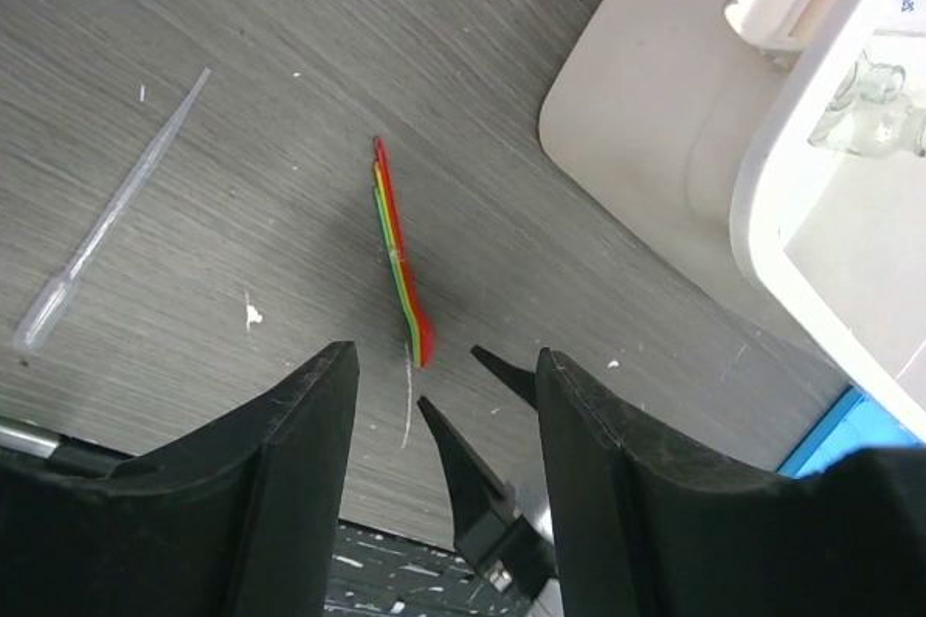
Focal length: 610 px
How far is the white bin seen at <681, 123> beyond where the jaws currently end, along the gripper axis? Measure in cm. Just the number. 13.9
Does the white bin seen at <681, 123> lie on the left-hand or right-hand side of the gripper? right
